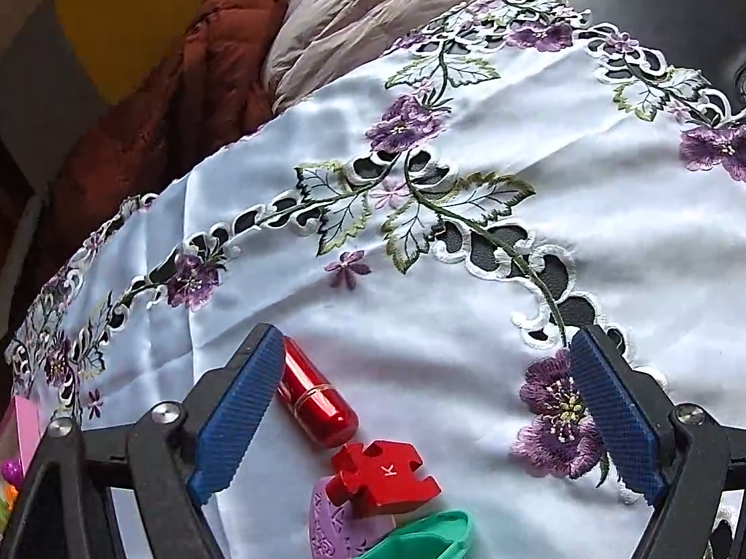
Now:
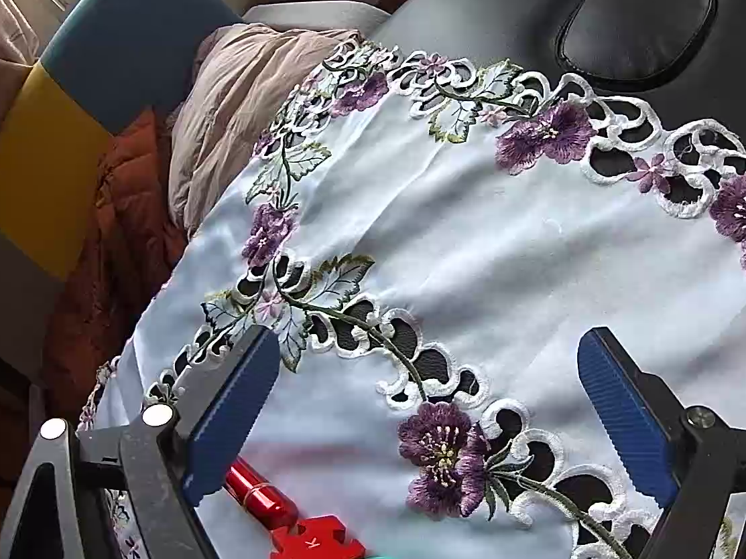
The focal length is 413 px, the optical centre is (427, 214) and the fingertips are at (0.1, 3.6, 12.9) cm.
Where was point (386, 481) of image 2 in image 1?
[491, 420]
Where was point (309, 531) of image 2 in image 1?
[385, 455]
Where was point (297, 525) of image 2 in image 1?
[369, 446]
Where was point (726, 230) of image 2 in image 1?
out of view
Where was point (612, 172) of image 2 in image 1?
out of view
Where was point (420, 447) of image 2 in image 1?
[546, 393]
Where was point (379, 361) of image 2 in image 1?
[518, 292]
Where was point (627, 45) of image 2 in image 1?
out of view
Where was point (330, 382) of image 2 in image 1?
[451, 296]
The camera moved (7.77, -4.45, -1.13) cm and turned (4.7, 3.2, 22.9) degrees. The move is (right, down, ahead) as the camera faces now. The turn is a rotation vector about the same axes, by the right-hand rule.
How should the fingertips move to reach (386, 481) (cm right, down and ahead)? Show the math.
Match in image 1: (491, 420)
Lens distortion: too large to triangulate
Depth by eye ≈ 17.7 cm
Right of the camera ≈ -2.1 cm
Down from the camera ≈ 13.5 cm
From the fingertips = (right, down, depth) − fingertips = (-2.1, 13.5, 17.7) − (0.1, 3.6, 12.9) = (-2.2, 9.9, 4.8) cm
Between the fingers? no
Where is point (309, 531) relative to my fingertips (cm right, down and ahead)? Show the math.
Match in image 1: (385, 455)
Lens distortion: too large to triangulate
Depth by eye ≈ 15.6 cm
Right of the camera ≈ -5.9 cm
Down from the camera ≈ 15.9 cm
From the fingertips = (right, down, depth) − fingertips = (-5.9, 15.9, 15.6) − (0.1, 3.6, 12.9) = (-6.0, 12.3, 2.7) cm
Between the fingers? no
